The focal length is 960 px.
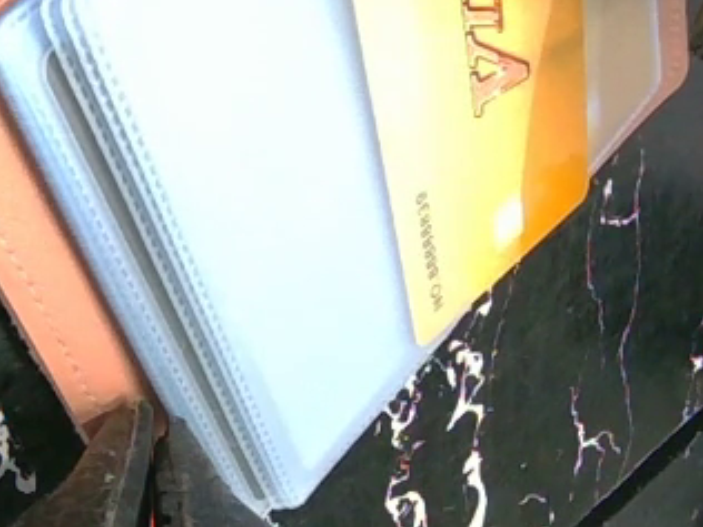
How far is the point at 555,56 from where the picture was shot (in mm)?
183

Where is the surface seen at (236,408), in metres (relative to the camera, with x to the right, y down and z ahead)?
(-0.017, 0.022, 0.143)

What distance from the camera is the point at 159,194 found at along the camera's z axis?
0.394 ft

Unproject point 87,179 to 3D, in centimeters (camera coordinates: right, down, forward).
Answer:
(-3.2, -1.0, 11.5)

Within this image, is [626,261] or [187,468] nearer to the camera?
[187,468]

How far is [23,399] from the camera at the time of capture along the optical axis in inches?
5.20

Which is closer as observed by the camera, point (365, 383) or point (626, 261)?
point (365, 383)

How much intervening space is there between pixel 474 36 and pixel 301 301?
52 millimetres

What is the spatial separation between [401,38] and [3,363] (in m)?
0.075

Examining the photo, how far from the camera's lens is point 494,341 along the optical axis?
0.220m

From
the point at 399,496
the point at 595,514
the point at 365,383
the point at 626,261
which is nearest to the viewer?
the point at 365,383

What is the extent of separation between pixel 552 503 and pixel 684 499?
0.313ft

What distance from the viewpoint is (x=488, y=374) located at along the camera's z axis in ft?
0.732

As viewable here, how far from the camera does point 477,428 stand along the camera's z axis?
0.227 meters

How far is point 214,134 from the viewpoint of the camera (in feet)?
0.410

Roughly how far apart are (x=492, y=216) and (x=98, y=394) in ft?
0.266

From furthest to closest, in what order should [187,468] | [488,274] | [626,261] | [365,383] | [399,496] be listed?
[626,261]
[399,496]
[488,274]
[365,383]
[187,468]

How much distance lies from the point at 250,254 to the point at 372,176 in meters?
0.027

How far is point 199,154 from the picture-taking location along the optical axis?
0.124 meters

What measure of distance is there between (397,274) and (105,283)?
56 millimetres

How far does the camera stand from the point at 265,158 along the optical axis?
13.4cm

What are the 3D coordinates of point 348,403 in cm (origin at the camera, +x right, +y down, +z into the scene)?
(-0.1, 2.4, 16.4)

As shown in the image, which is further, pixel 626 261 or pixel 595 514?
pixel 595 514
